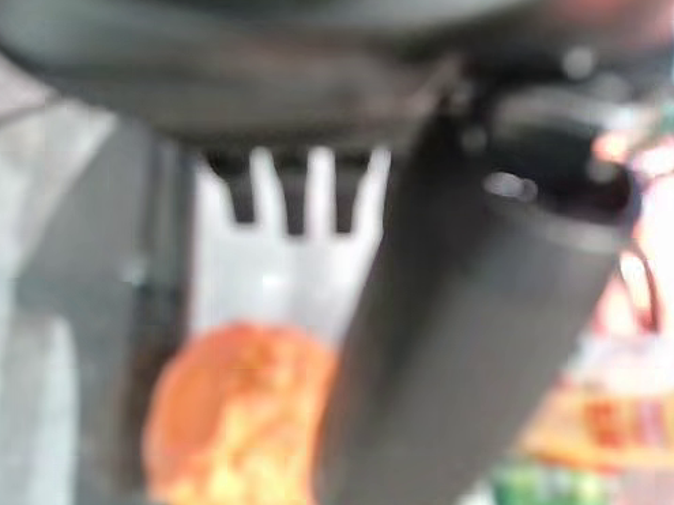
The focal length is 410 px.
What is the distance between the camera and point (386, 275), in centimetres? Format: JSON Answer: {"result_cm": 6.6}
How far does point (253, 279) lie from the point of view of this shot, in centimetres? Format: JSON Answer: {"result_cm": 28.3}
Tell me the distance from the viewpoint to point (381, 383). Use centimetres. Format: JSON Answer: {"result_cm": 7.0}
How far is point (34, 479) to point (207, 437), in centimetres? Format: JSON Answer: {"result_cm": 9.2}
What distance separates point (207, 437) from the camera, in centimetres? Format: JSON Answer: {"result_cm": 14.3}
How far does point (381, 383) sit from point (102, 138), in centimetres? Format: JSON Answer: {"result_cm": 22.8}
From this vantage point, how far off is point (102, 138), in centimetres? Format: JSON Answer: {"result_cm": 23.0}
